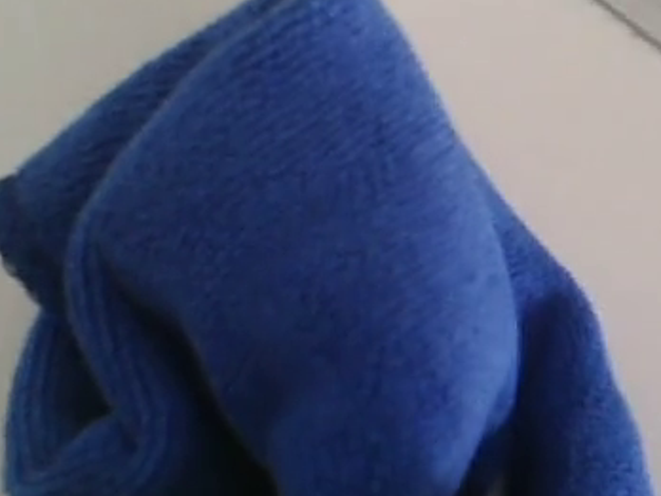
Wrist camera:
If I'm looking through this camera, how far away is the surface at <551, 485>?
Options: 17 cm | 7 cm | 11 cm | 28 cm
Answer: 11 cm
Please report the distance between the lens and the surface at <333, 253>.
Options: 9 cm | 5 cm
Answer: 9 cm
distance camera the blue cloth at <314, 282>
Options: 16 cm | 9 cm
Answer: 9 cm
From the camera, how far is the surface at <270, 52>?
Options: 9 cm | 16 cm | 5 cm | 30 cm
Answer: 9 cm
Does the camera see the surface at <536, 111> from a shorter distance than the surface at <213, 413>?
Options: No | Yes
Answer: No
Where along the depth axis is the surface at <339, 432>, counting from the camera?
Options: 3 cm | 5 cm | 9 cm
Answer: 9 cm
What's the range from the camera to the surface at <591, 346>?
Options: 11 cm | 7 cm
Answer: 11 cm
What's the 3D distance the surface at <339, 432> to the surface at <270, 52>?
Options: 5 cm | 8 cm | 4 cm
Answer: 4 cm
